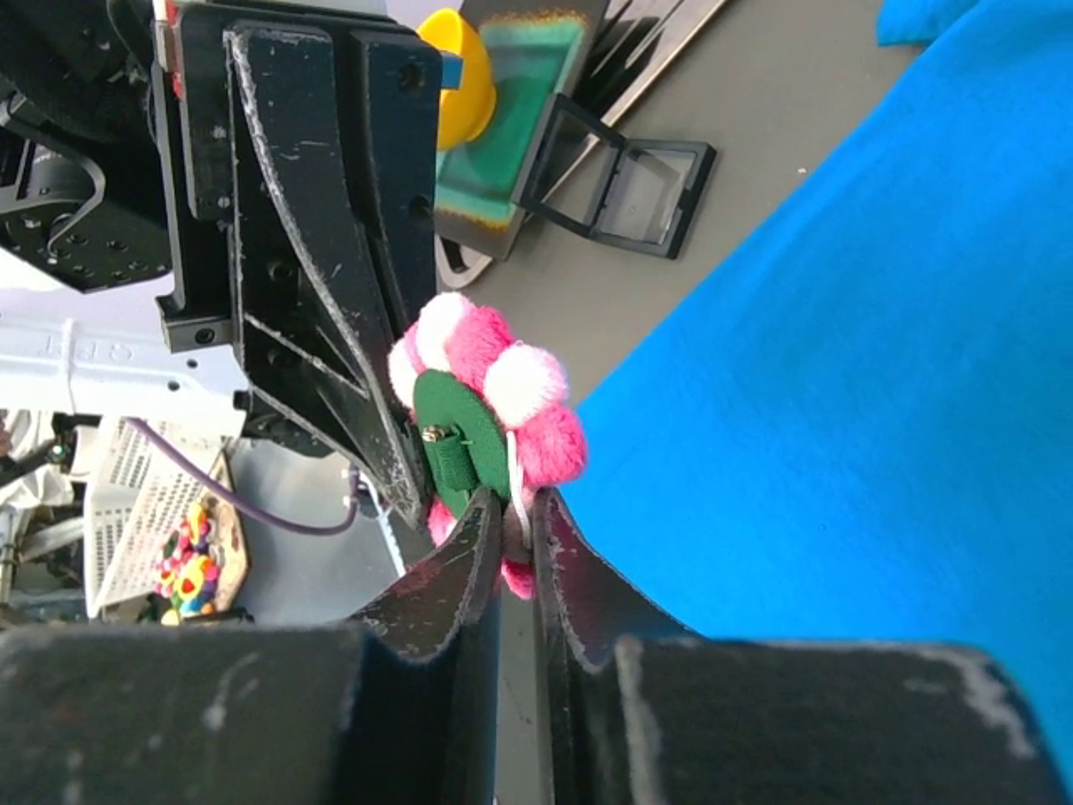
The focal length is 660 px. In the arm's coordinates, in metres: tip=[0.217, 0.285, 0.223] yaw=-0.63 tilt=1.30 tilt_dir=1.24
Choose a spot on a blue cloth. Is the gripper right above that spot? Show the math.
Blue cloth: pixel (832, 448)
Going straight down, the gripper lands at: (865, 551)
Offset right in the picture ≈ -0.008 m
Offset up in the picture ≈ 0.048 m
Picture right, in the arm's axes = (cos(yaw), sin(yaw)) = (cos(-0.63), sin(-0.63)) = (0.808, -0.589)
Picture up, in the arm's axes = (-sin(yaw), cos(yaw)) = (0.589, 0.808)
Move = offset right × picture right + offset up × picture up = -0.008 × (0.808, -0.589) + 0.048 × (0.589, 0.808) = (0.022, 0.043) m
New position = tip + move = (0.217, 0.285) + (0.022, 0.043) = (0.239, 0.328) m
Length of the move = √(0.022² + 0.043²) = 0.048 m
Lined up (within 0.02 m)? 0.048 ≥ 0.02, so no
